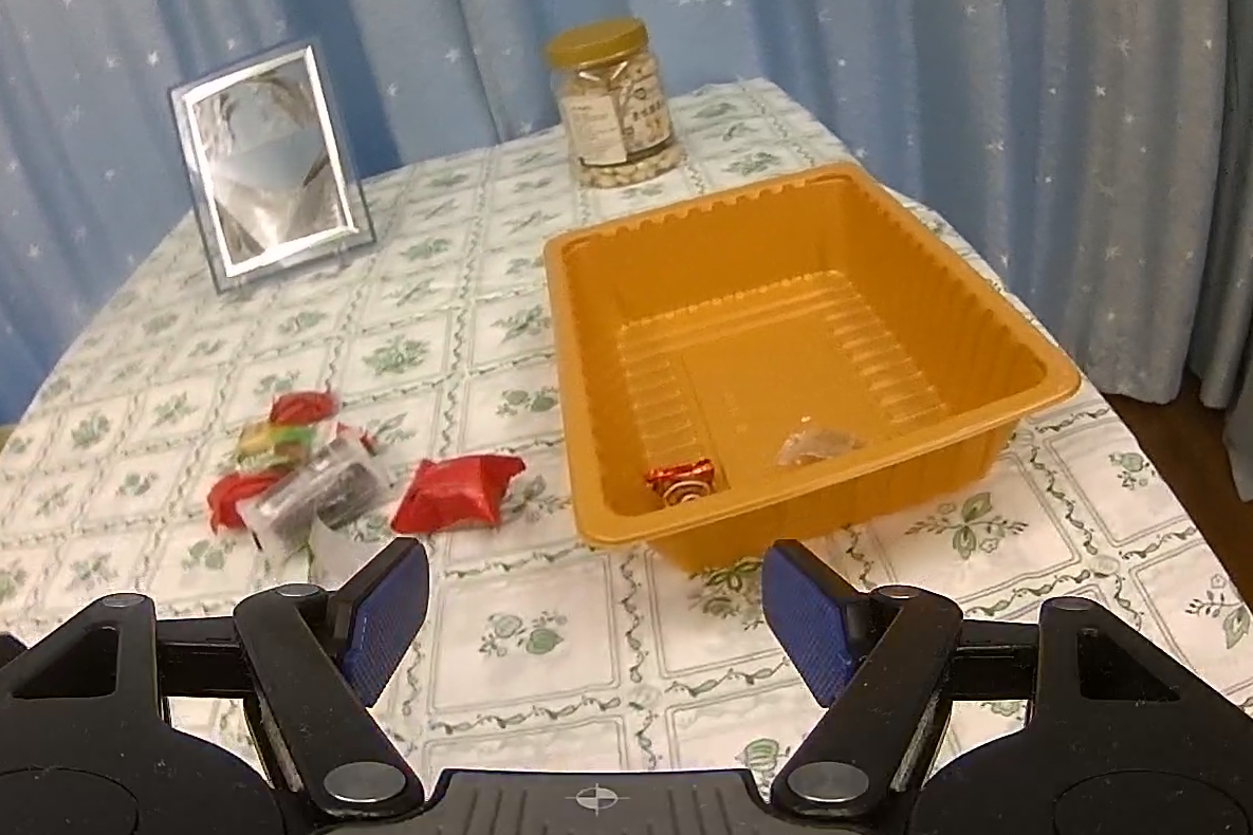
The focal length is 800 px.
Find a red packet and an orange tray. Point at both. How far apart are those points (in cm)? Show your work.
Red packet: at (453, 494), depth ≈ 38.4 cm
Orange tray: at (717, 322), depth ≈ 49.8 cm
Gap in the image plane ≈ 17.3 cm
Depth gap = 49.8 − 38.4 = 11.4 cm
Straight-line distance = √(gap in the image plane² + depth gap²) = √(17.3² + 11.4²) = 20.7 cm
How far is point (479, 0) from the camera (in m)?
0.854
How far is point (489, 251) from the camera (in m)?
0.664
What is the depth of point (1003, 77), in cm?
87.3
